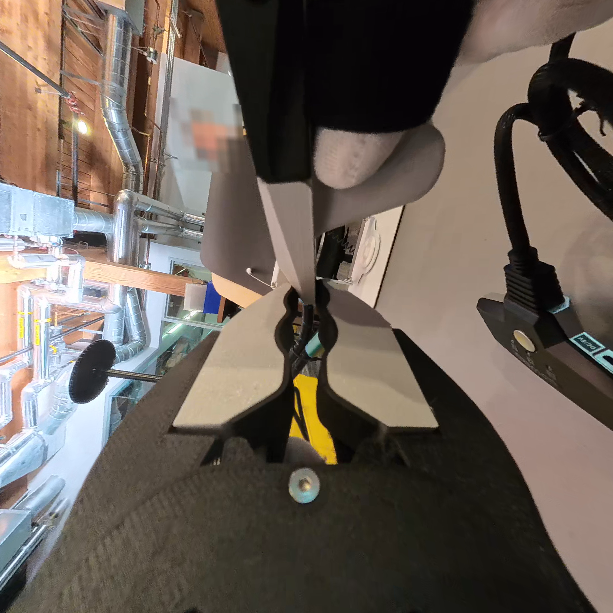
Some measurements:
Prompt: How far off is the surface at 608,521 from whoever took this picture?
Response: 13.0 cm

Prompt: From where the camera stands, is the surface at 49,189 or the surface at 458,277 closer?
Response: the surface at 458,277

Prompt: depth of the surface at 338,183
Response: 7.6 cm

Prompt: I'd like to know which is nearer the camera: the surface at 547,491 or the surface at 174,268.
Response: the surface at 547,491

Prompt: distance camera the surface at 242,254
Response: 52.8 cm

